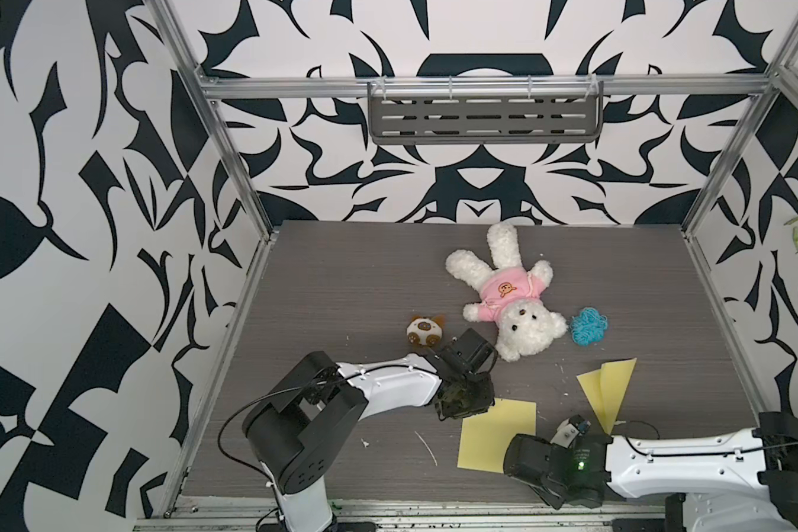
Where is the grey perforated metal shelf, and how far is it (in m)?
(449, 111), 0.955 m
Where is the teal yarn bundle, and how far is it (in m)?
(588, 328), 1.000 m
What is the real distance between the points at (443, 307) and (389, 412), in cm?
48.6
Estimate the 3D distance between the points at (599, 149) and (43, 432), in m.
1.147
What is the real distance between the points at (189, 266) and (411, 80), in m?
0.607
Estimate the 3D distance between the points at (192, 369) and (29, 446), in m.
0.342
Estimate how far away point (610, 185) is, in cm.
117.3
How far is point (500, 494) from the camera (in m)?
0.809
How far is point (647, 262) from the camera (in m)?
1.204
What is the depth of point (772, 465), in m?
0.467
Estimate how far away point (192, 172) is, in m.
0.936
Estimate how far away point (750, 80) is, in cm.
93.0
